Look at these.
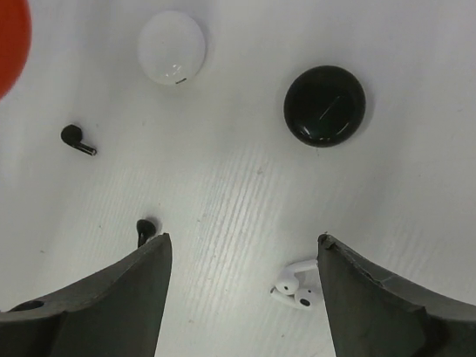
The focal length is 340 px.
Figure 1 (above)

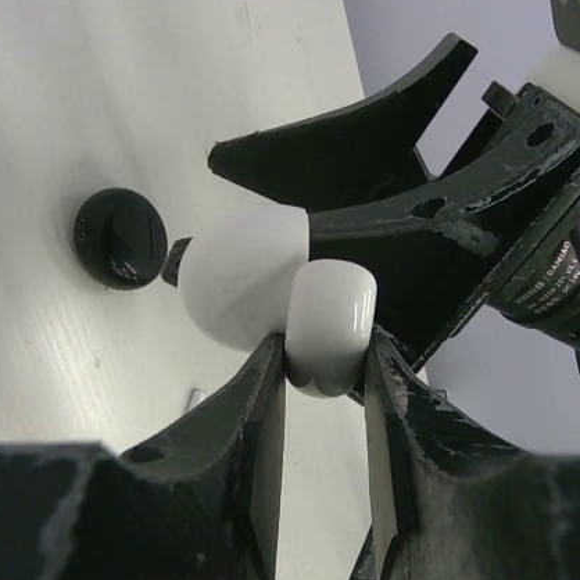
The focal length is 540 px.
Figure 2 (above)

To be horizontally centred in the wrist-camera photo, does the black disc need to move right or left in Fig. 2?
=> right
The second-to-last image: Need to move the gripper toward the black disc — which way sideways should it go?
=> right
